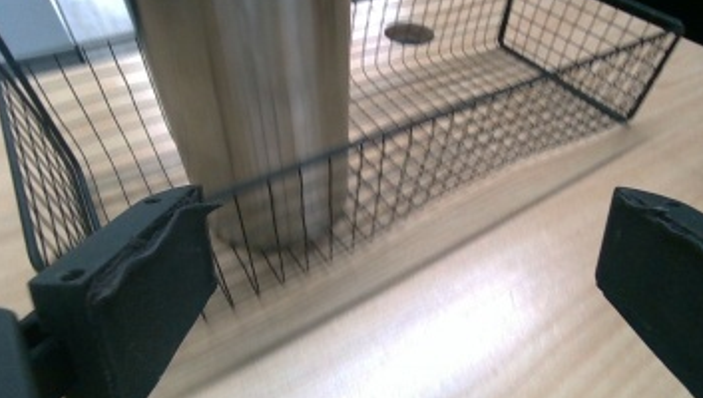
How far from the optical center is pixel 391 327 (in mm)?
207

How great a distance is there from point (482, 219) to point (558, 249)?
46 millimetres

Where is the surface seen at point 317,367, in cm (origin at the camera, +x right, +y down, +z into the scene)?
(-1.5, 7.6, 19.4)

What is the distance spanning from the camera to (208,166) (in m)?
0.20

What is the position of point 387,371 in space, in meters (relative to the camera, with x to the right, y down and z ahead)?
(0.016, 0.078, 0.192)

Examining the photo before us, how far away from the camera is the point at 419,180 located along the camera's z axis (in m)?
0.28

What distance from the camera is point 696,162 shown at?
0.29 metres

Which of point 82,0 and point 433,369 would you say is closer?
point 433,369

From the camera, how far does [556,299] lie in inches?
8.54

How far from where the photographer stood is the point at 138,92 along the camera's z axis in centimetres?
34.3

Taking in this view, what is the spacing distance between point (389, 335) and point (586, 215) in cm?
14.9

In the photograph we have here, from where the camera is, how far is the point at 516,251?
0.24 m

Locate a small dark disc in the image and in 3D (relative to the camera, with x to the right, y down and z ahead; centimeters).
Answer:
(411,32), at (5.9, -16.2, 42.3)

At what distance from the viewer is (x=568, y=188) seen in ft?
0.90

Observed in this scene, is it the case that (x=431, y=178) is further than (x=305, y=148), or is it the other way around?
(x=431, y=178)

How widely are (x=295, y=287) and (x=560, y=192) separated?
17.8cm

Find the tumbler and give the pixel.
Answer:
(247, 92)

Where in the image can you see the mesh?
(474, 134)

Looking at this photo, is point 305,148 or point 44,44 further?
point 44,44

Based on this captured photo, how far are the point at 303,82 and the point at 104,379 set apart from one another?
13.5 cm
